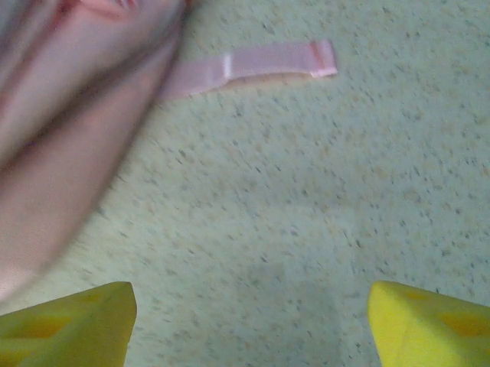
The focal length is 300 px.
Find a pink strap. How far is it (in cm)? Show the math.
Position in the image: (197, 76)
Edges: (166, 79), (333, 55)
Size in the image = √((333 − 166)² + (79 − 55)²) = 169 px
True size ≈ 11.3 cm
Depth = focal length × true size ÷ size in the image = 300 × 11.3 ÷ 169 = 20.1 cm
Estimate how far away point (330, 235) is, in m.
0.17
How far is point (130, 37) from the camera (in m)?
0.16
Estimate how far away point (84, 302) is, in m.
0.08
